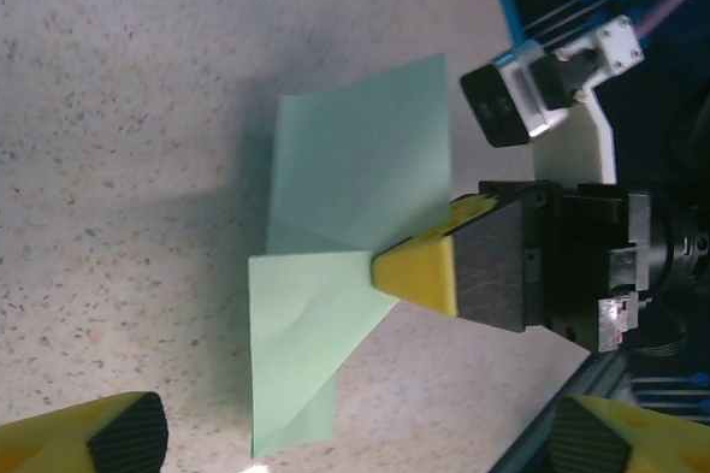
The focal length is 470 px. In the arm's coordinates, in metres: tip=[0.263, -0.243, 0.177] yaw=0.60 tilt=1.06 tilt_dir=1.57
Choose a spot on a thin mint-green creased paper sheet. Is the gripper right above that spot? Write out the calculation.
Thin mint-green creased paper sheet: at (360, 176)
Going straight down, the gripper lands at: (93, 407)
Offset right in the image ≈ 0.074 m
Offset up in the image ≈ 0.107 m
Image right, in the arm's axes = (cos(yaw), sin(yaw)) = (cos(0.60), sin(0.60)) = (0.825, 0.565)
Image up, in the arm's axes = (-sin(yaw), cos(yaw)) = (-0.565, 0.825)
Move = offset right · image right + offset up · image up = 0.074 · (0.825, 0.565) + 0.107 · (-0.565, 0.825) = (0.001, 0.130) m
New position = tip + move = (0.263, -0.243) + (0.001, 0.130) = (0.264, -0.113) m
Distance to move = √(0.001² + 0.130²) = 0.130 m
Lined up (within 0.02 m)? 0.130 ≥ 0.02, so no
